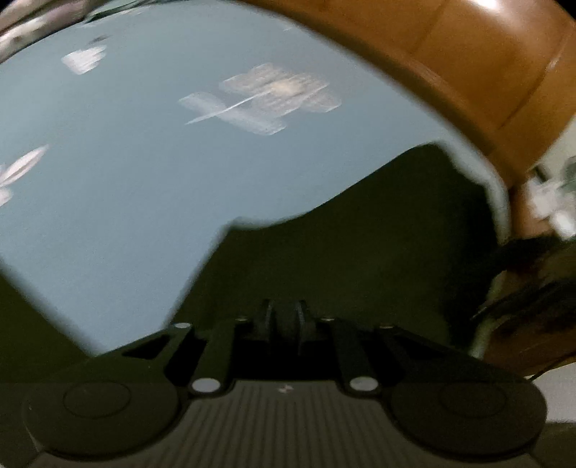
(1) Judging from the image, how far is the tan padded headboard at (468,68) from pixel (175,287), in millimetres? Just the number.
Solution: 651
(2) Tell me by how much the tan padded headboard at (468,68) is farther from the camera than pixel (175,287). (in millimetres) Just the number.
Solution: 189
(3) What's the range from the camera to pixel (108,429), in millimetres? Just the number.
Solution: 37
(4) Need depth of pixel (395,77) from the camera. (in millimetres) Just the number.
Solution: 494
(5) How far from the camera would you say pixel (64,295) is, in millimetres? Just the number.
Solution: 158
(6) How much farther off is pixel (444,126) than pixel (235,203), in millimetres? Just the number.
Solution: 248
